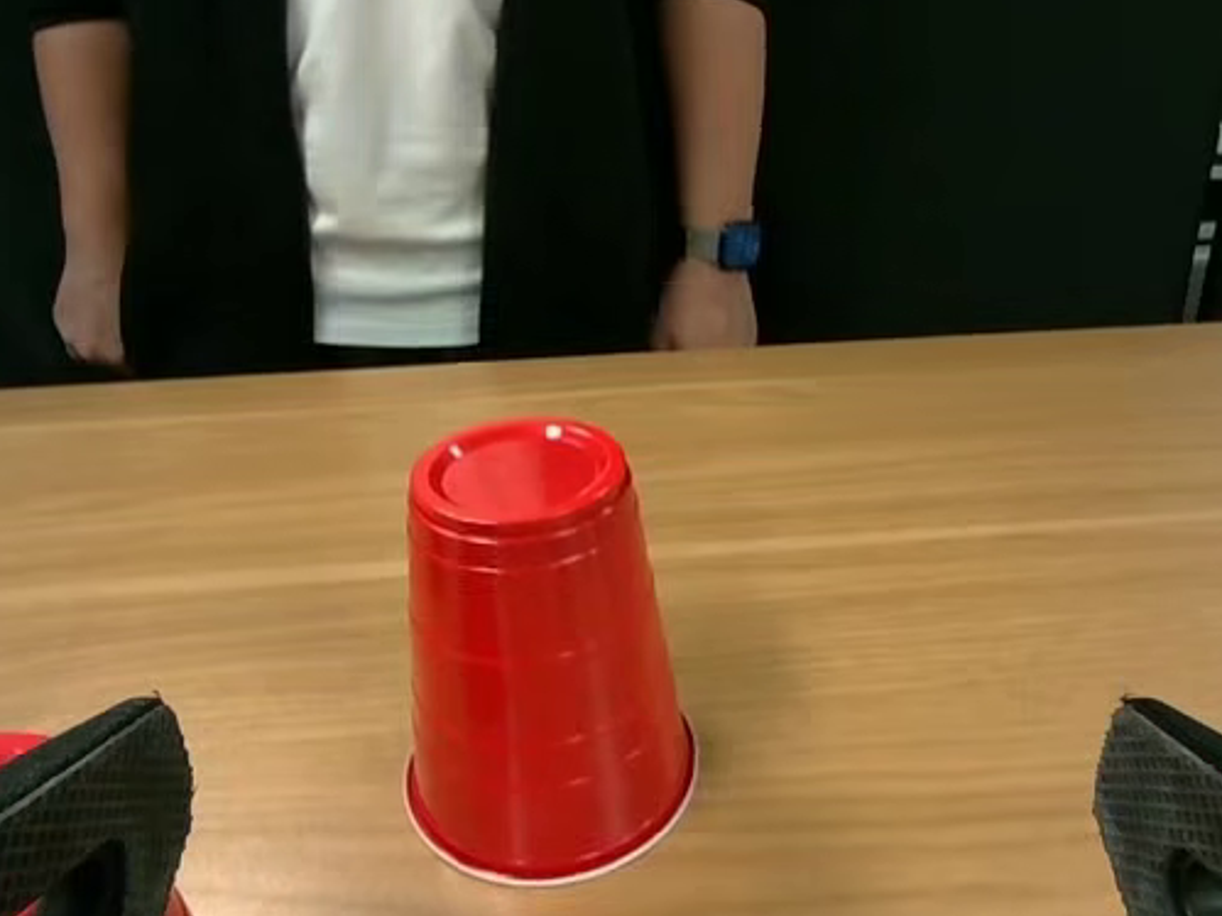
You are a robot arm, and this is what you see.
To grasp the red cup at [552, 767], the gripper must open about 3.0 in.
